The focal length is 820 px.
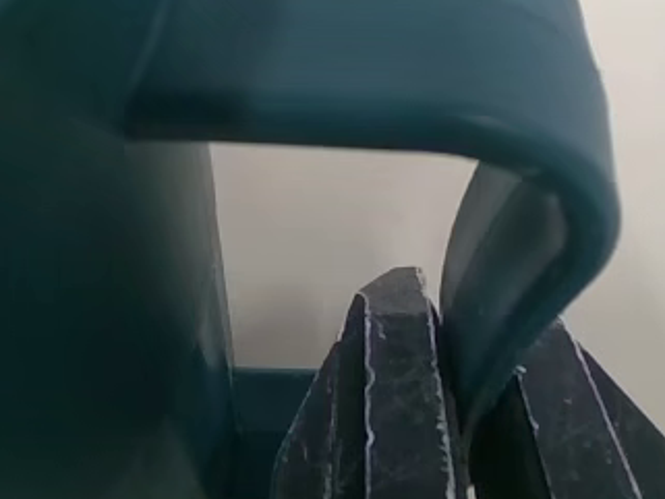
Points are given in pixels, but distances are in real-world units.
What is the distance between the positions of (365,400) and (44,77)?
0.038 metres

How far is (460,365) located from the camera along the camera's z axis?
7.3cm

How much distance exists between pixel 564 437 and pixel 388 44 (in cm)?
3.4

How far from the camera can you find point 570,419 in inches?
2.62

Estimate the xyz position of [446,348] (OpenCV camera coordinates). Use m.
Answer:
(0.011, 0.009, 0.076)

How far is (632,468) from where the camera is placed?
64 mm

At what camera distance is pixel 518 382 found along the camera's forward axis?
0.228ft

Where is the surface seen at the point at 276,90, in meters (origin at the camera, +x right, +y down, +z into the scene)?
(-0.004, -0.010, 0.052)

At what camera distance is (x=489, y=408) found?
0.237 feet

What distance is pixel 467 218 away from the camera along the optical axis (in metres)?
0.073

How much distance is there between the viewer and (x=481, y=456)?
0.073 m

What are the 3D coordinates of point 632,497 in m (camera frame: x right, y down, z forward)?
(0.023, 0.019, 0.062)

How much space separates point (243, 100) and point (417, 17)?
0.044ft

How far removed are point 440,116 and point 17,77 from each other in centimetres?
2.5

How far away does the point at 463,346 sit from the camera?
0.237ft

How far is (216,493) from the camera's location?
9.3cm
